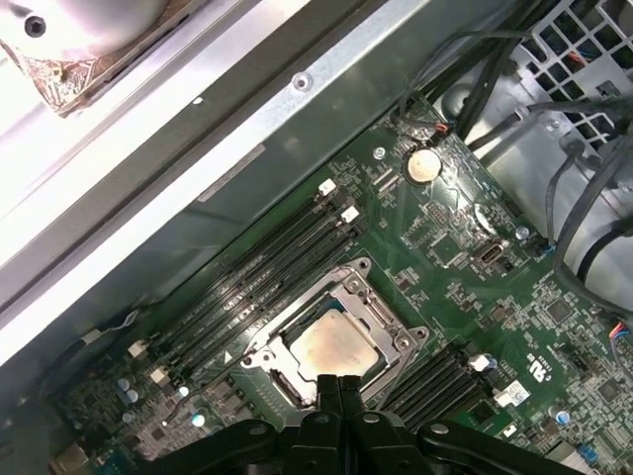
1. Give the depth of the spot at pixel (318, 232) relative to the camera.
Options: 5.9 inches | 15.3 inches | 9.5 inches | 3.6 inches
9.5 inches
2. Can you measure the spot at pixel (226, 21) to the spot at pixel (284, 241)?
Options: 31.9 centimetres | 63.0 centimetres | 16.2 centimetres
16.2 centimetres
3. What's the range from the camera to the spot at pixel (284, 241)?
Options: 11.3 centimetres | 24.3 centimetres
24.3 centimetres
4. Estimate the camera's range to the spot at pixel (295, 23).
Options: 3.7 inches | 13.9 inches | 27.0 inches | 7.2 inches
3.7 inches
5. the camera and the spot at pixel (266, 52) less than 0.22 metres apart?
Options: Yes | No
Yes
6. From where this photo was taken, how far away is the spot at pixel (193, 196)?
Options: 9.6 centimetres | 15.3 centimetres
9.6 centimetres
